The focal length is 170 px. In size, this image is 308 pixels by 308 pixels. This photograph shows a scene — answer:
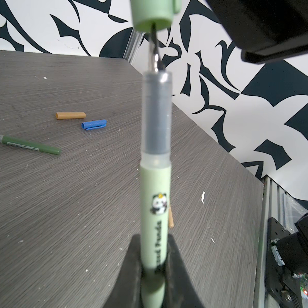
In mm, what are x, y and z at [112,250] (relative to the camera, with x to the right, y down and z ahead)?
(-58, 125, 244)

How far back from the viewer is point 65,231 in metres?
0.230

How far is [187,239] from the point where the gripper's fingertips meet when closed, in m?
0.245

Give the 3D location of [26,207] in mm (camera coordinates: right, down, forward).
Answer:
(-167, 65, 225)

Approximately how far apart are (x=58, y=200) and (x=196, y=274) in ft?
0.783

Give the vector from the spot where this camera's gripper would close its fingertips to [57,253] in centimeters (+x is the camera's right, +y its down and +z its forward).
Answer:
(-11.6, 6.6, 11.7)

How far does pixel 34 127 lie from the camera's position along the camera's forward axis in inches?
12.02

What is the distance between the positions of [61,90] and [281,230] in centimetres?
63.5

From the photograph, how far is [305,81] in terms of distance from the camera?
0.497 m

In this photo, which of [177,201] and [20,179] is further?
[177,201]

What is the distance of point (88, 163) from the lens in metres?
0.312

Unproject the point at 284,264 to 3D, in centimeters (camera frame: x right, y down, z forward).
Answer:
(26.7, 21.1, 36.5)

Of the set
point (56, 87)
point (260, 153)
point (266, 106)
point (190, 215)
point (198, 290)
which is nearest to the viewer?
point (198, 290)

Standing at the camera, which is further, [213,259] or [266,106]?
[266,106]

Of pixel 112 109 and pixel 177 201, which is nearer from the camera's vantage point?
pixel 177 201

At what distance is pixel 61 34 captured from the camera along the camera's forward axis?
0.505m

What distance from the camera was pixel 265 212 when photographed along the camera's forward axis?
483mm

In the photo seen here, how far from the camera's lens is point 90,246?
0.234 meters

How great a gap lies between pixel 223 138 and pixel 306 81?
11.22 inches

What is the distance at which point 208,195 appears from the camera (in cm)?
41.8

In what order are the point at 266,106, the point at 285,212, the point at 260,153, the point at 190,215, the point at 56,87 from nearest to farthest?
the point at 190,215, the point at 56,87, the point at 285,212, the point at 266,106, the point at 260,153

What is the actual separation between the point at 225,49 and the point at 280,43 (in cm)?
60.1

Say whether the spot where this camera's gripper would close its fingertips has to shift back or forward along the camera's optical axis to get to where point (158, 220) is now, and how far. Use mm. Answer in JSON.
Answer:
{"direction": "back", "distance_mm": 32}

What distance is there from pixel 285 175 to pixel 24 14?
89.9cm

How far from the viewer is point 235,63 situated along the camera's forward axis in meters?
0.572

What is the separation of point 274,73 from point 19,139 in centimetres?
67.3

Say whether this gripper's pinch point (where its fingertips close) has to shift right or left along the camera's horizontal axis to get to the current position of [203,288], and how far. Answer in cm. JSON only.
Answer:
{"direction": "right", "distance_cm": 7.9}
